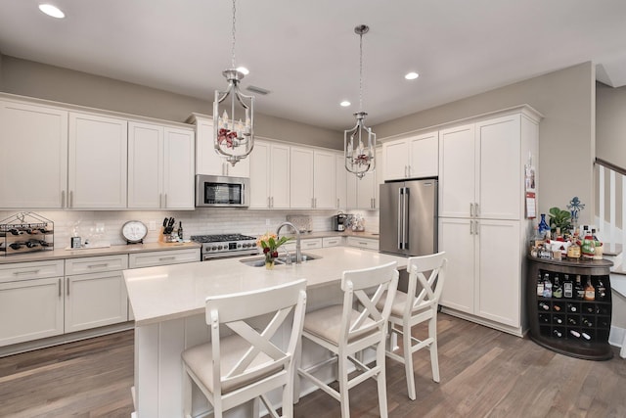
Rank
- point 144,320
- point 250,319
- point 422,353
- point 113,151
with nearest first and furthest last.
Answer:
point 144,320 → point 250,319 → point 422,353 → point 113,151

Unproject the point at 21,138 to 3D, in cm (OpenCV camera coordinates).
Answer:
(-280, -68, 279)

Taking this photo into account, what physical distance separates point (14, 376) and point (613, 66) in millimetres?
6416

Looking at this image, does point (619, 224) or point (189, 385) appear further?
point (619, 224)

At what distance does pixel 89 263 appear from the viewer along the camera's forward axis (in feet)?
9.71

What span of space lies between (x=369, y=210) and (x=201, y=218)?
302 cm

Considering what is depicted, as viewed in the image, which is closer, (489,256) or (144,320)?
(144,320)

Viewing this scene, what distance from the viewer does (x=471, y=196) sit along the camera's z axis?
3477 millimetres

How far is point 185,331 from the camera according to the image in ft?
5.40

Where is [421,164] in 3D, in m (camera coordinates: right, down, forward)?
(1.48, -0.60, 4.00)

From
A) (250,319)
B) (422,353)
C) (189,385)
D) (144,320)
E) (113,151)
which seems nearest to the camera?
(144,320)

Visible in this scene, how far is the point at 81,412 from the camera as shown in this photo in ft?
6.38

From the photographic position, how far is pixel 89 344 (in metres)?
2.90

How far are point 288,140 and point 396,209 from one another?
2.27 metres

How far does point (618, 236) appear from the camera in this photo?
10.5ft

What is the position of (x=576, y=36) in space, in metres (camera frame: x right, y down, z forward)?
(2.36, -1.54, 2.61)

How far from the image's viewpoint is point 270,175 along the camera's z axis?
455cm

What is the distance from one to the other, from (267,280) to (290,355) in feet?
1.83

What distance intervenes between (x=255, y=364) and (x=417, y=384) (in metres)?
1.51

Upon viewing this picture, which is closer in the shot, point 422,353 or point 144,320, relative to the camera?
point 144,320

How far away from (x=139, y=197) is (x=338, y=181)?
128 inches

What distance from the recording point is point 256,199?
4.39 m

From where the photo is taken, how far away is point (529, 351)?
9.14 ft
